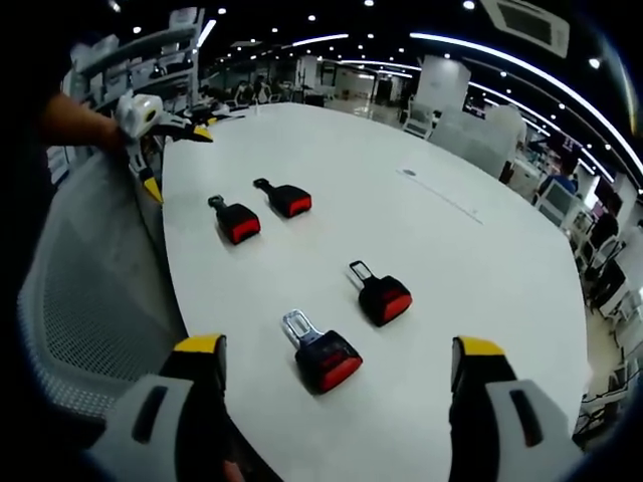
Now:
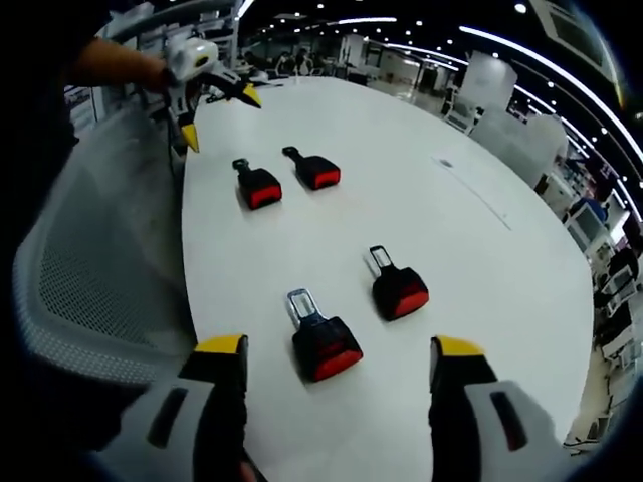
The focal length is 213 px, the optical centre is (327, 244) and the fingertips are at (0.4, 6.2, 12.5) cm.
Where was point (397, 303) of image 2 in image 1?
[384, 309]
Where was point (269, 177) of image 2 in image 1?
[246, 211]
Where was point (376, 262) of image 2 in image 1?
[357, 276]
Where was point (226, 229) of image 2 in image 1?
[212, 266]
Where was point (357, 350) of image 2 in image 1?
[356, 357]
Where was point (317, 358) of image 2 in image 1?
[321, 371]
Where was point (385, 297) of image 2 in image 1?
[371, 306]
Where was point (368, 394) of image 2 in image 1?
[374, 396]
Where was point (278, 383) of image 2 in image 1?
[289, 400]
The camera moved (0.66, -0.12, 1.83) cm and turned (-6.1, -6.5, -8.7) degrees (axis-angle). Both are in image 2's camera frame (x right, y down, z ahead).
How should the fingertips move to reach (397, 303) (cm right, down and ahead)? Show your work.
Match in image 1: (384, 309)
Lens distortion: small
Corrected for the turn = (384, 309) rotated by (6.1, 6.5, 8.7) degrees = (400, 296)
Shift in y = 296 - 303 = -7 px, too small to triangulate
Depth ≈ 19.1 cm
Right of the camera ≈ 6.7 cm
Down from the camera ≈ 5.7 cm
From the fingertips = (right, down, depth) - fingertips = (6.7, 5.7, 19.1) - (0.4, 6.2, 12.5) = (6.3, -0.5, 6.6) cm
Would the fingertips close on that exact spot? no
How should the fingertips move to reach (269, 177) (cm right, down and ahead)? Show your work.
Match in image 1: (246, 211)
Lens distortion: small
Corrected for the turn = (246, 211) rotated by (6.1, 6.5, 8.7) degrees = (278, 179)
Shift in x = 278 - 269 = 9 px, too small to triangulate
Depth ≈ 28.6 cm
Right of the camera ≈ -8.3 cm
Down from the camera ≈ -9.7 cm
From the fingertips = (right, down, depth) - fingertips = (-8.3, -9.7, 28.6) - (0.4, 6.2, 12.5) = (-8.7, -15.9, 16.1) cm
Would the fingertips close on that exact spot? no
